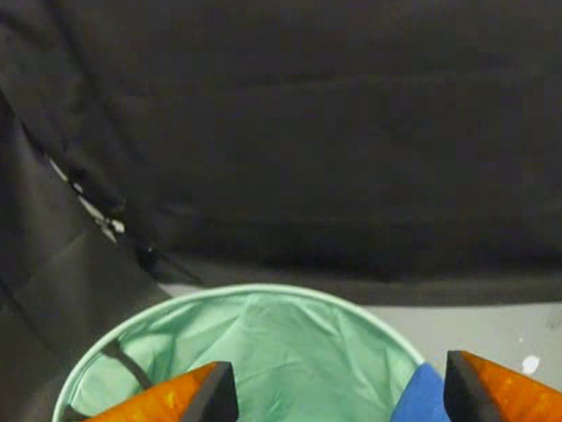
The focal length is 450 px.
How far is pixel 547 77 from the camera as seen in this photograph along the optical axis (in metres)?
0.687

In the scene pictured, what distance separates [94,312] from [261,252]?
0.515 meters

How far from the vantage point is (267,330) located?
54.7cm

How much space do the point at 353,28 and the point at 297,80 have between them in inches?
6.08

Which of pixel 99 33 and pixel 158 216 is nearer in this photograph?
pixel 99 33

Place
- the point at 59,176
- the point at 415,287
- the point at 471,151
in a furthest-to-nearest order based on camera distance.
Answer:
the point at 415,287
the point at 59,176
the point at 471,151

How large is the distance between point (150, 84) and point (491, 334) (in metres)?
1.139

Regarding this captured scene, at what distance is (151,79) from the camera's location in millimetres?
831

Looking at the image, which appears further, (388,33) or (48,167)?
(48,167)

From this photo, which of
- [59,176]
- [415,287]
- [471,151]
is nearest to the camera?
[471,151]

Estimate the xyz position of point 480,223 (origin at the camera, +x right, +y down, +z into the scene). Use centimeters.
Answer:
(45.7, 3.7, 93.8)

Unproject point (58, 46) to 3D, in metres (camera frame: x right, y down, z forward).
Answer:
(-0.505, -0.399, 0.819)

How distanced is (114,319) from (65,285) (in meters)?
0.180

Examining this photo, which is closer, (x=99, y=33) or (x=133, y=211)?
(x=99, y=33)

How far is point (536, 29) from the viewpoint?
2.080 ft

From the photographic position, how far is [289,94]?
31.77 inches

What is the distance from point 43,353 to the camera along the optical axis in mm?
982

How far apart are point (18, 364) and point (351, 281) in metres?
0.922

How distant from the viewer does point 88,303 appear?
1.096m

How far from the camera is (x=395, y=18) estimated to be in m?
0.679

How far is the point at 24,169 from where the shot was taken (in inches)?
35.42

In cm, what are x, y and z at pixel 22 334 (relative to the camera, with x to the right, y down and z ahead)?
(-67.2, 36.7, 95.1)

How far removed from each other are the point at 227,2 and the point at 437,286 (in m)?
0.956
